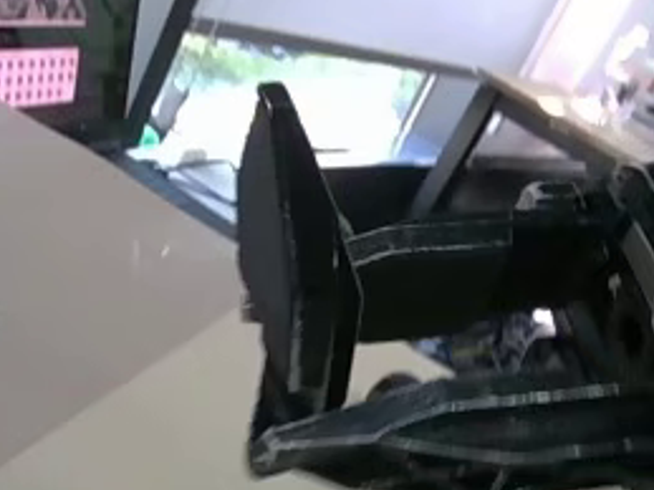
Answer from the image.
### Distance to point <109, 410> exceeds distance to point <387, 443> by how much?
Just about 10.8 inches.

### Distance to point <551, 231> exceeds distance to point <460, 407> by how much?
Just about 1.4 inches.

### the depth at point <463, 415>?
It's 6.0 inches away.

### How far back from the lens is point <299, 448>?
Somewhere near 5.7 inches.

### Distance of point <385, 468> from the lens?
Maybe 5.9 inches.

